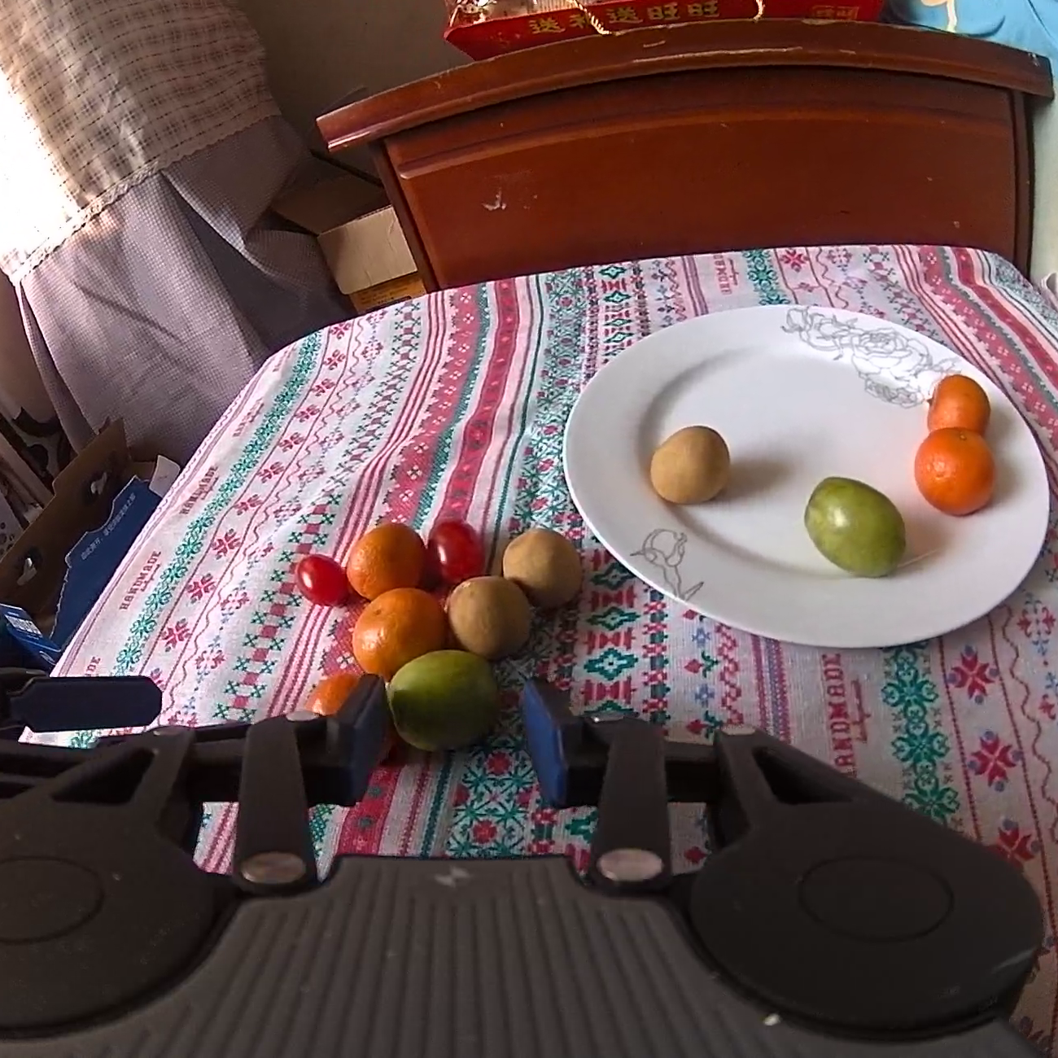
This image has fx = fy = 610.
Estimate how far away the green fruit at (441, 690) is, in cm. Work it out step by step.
Actual span ≈ 2.9 cm
Edges: (432, 652), (456, 750)
Span in pixels = √((456 - 432)² + (750 - 652)²) = 101 px
Distance from the camera = focal length · actual span / span in pixels = 610 · 2.9 / 101 = 17.5 cm
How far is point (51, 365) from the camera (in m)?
0.566
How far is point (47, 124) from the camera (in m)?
0.368
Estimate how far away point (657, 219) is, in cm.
33.2
